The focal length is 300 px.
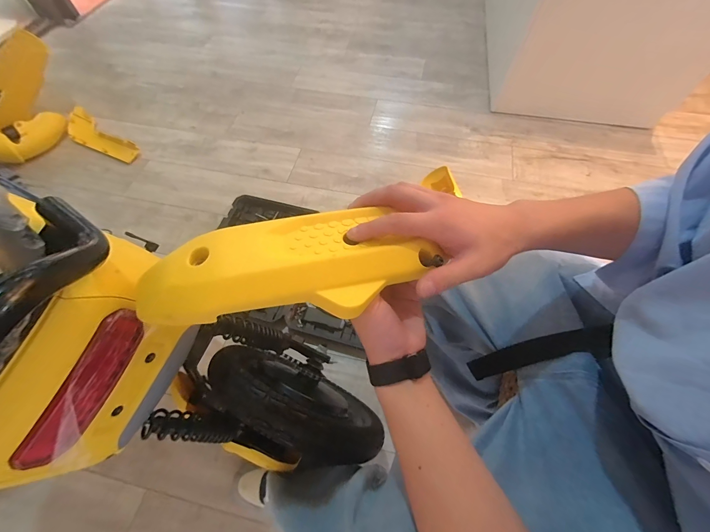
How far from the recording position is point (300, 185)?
1161 millimetres

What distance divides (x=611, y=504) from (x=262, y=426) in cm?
41.6

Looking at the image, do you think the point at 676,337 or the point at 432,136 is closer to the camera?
the point at 676,337

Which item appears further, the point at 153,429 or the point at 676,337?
the point at 153,429

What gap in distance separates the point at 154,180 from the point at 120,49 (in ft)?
3.196

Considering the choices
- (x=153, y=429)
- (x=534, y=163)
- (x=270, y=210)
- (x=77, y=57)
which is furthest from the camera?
(x=77, y=57)

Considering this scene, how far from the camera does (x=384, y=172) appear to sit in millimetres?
1217

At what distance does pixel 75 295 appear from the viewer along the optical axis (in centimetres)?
27.4

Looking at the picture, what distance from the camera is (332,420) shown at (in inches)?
19.79

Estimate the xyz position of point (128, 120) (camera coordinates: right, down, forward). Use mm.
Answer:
(-1005, -644, 1344)

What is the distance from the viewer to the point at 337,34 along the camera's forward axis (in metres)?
1.670

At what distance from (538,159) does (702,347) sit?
122.9cm

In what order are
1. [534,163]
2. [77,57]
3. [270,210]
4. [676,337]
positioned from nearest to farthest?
[676,337]
[270,210]
[534,163]
[77,57]

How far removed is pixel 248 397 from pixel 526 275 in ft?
1.518

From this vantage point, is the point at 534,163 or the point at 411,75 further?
the point at 411,75

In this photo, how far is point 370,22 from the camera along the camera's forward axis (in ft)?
5.717

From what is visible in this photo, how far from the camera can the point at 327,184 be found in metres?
1.167

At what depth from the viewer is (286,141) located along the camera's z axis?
127.7 cm

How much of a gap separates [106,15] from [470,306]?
97.55 inches

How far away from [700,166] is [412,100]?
52.32 inches

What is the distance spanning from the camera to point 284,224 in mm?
292

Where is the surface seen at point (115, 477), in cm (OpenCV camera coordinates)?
(-55.9, 49.3, 70.7)

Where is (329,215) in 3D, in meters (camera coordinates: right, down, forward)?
(-0.025, -0.049, 0.300)
